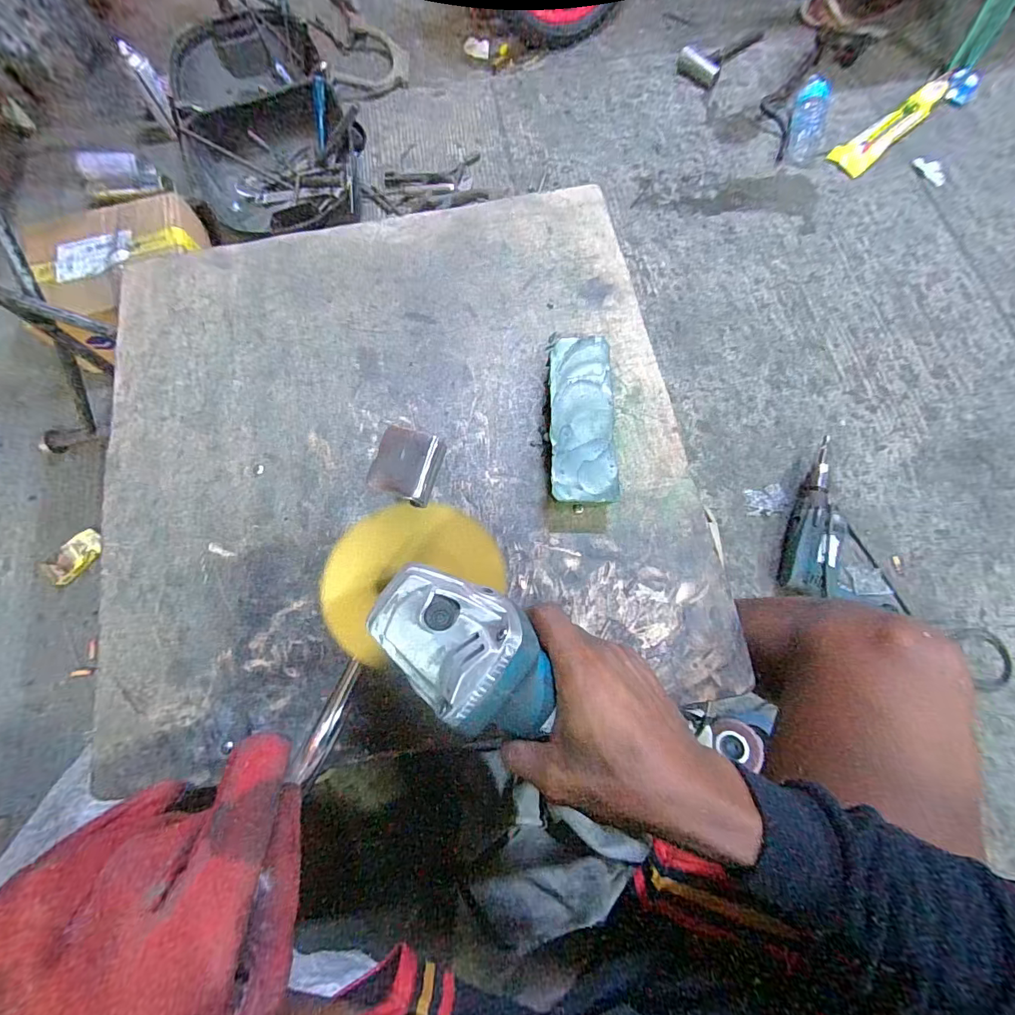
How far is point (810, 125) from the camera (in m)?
1.120
